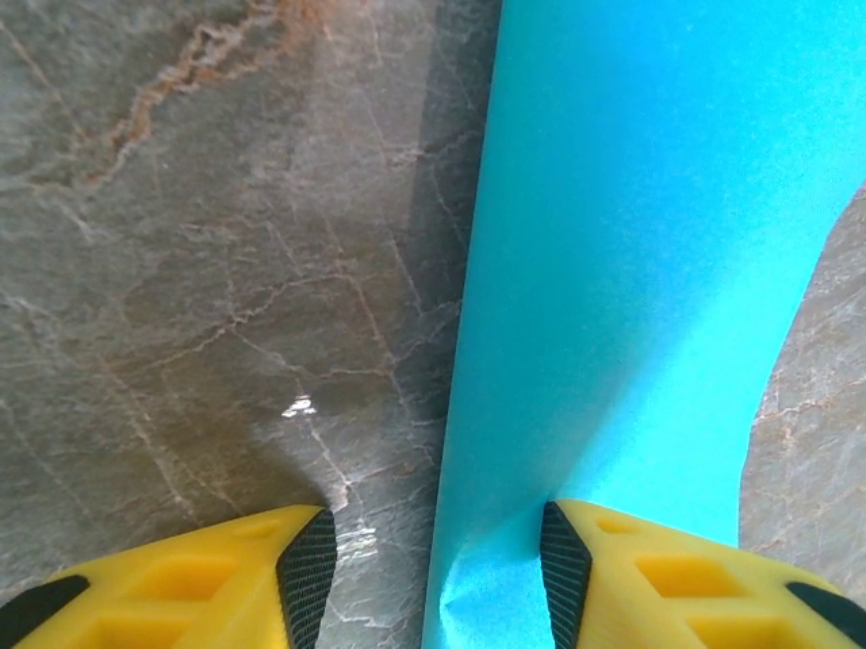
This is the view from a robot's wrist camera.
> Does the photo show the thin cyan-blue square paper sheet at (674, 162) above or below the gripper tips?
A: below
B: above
B: above
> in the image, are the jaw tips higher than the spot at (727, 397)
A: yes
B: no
B: no
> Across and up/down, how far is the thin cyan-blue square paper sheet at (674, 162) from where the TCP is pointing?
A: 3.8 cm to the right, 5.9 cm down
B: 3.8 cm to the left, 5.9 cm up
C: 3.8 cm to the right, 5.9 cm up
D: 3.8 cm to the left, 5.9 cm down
C: 3.8 cm to the right, 5.9 cm up
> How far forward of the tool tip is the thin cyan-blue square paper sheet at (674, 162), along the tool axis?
1.8 cm
